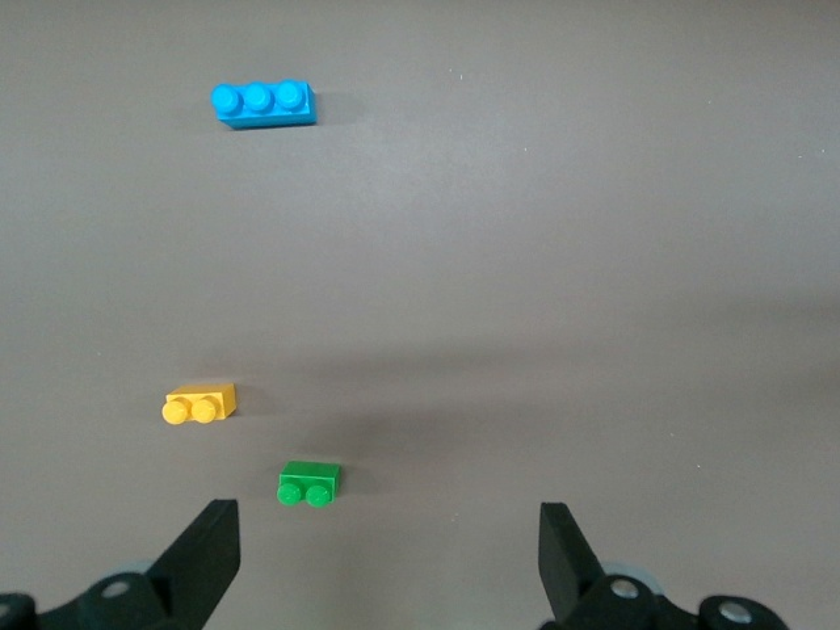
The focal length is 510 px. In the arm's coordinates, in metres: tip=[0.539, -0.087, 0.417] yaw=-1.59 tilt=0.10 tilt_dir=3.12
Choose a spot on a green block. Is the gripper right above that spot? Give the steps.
Green block: at (305, 479)
Where the gripper would land: (415, 307)
Offset right in the picture ≈ -0.127 m
Offset up in the picture ≈ -0.186 m
Picture right, in the arm's axes = (cos(yaw), sin(yaw)) = (cos(-1.59), sin(-1.59)) = (-0.019, -1.000)
Picture up, in the arm's axes = (-sin(yaw), cos(yaw)) = (1.000, -0.019)
Move = offset right * picture right + offset up * picture up = -0.127 * (-0.019, -1.000) + (-0.186) * (1.000, -0.019) = (-0.184, 0.131) m
Goal = tip + move = (0.539, -0.087) + (-0.184, 0.131) = (0.355, 0.044) m
Length of the move = sqrt((-0.184)^2 + 0.131^2) = 0.226 m
Lined up (within 0.02 m)? 0.226 >= 0.02, so no
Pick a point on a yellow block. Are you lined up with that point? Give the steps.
Yellow block: at (202, 403)
Where the gripper would land: (415, 307)
Offset right in the picture ≈ -0.231 m
Offset up in the picture ≈ -0.092 m
Picture right, in the arm's axes = (cos(yaw), sin(yaw)) = (cos(-1.59), sin(-1.59)) = (-0.019, -1.000)
Picture up, in the arm's axes = (-sin(yaw), cos(yaw)) = (1.000, -0.019)
Move = offset right * picture right + offset up * picture up = -0.231 * (-0.019, -1.000) + (-0.092) * (1.000, -0.019) = (-0.088, 0.233) m
Goal = tip + move = (0.539, -0.087) + (-0.088, 0.233) = (0.451, 0.146) m
Length of the move = sqrt((-0.088)^2 + 0.233^2) = 0.249 m
Lined up (within 0.02 m)? 0.249 >= 0.02, so no
